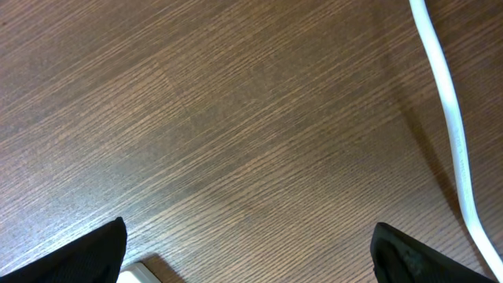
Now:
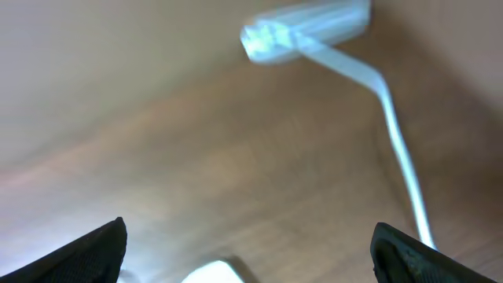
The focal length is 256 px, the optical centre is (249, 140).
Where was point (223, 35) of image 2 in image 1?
out of view
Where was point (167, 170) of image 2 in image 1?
[31, 122]
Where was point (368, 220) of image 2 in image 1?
[367, 179]
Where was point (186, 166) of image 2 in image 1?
[62, 112]
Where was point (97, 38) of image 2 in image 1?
out of view
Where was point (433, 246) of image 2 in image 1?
[477, 215]
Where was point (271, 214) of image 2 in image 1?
[205, 181]
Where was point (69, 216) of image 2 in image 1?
out of view
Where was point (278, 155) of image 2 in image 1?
[213, 78]
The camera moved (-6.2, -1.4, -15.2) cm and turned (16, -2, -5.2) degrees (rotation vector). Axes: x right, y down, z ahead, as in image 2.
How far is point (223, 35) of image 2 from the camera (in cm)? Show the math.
Match in image 1: out of view, so can't triangulate
Depth ≈ 37.3 cm
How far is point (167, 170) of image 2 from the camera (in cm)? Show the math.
Match in image 1: (31, 122)
Lens distortion: small
With the camera's turn undone = (31, 122) rotated by (-16, 2, 5.2) degrees = (43, 174)
Disparity in x = 43 − 167 = -124 px
Pixels from centre = 43 − 249 = -206 px
Depth = (focal length × move right − pixels from centre × move ahead) ÷ disparity = (256 × (-6.2) − (-206) × (-15.2)) ÷ (-124) = (-1587.2 − 3131.2) ÷ (-124) = -4718.4 ÷ (-124) = 38.1 cm
